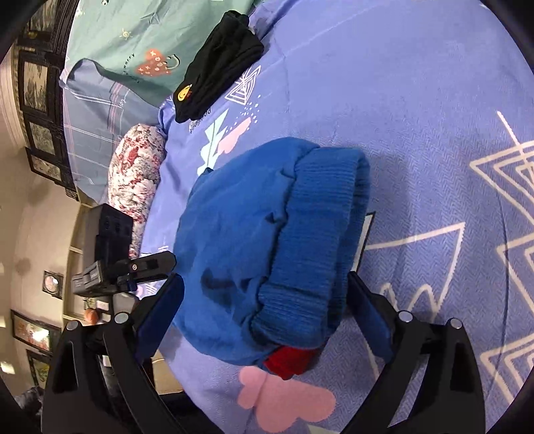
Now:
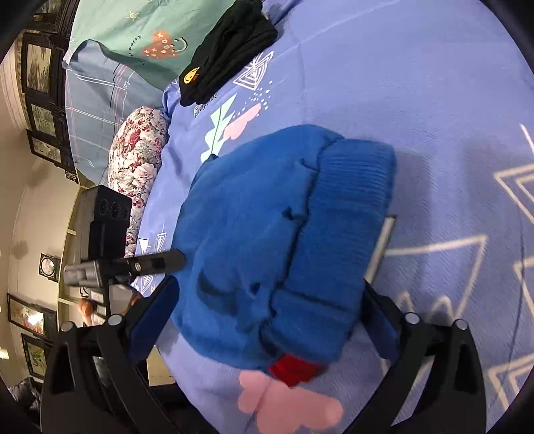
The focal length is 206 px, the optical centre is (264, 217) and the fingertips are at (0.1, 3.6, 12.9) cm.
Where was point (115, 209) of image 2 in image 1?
[118, 225]
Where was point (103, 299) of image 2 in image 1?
[108, 307]
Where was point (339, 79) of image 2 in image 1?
[321, 89]
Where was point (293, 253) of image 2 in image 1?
[275, 251]
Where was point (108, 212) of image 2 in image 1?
[111, 228]
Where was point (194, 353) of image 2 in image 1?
[196, 355]
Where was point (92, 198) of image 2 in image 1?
[97, 213]
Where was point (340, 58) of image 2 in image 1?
[322, 69]
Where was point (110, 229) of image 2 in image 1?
[114, 244]
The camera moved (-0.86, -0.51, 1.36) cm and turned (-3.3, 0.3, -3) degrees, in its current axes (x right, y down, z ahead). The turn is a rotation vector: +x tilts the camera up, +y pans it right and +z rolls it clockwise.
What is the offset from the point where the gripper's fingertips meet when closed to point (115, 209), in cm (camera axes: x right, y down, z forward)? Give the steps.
In image 1: (118, 225)
Lens distortion: too large to triangulate
Depth ≈ 20.1 cm
Right of the camera ≈ -17.9 cm
Down from the camera ≈ -1.0 cm
From the fingertips = (right, down, depth) - fingertips = (-17.9, -1.0, 20.1) - (0.1, 3.6, 12.9) = (-18.0, -4.6, 7.2) cm
Between the fingers? no
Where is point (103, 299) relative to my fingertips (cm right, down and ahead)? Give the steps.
In image 1: (108, 307)
Lens distortion: too large to triangulate
Depth ≈ 17.0 cm
Right of the camera ≈ -18.7 cm
Down from the camera ≈ 9.5 cm
From the fingertips = (right, down, depth) - fingertips = (-18.7, 9.5, 17.0) - (0.1, 3.6, 12.9) = (-18.8, 5.9, 4.1) cm
Between the fingers? no
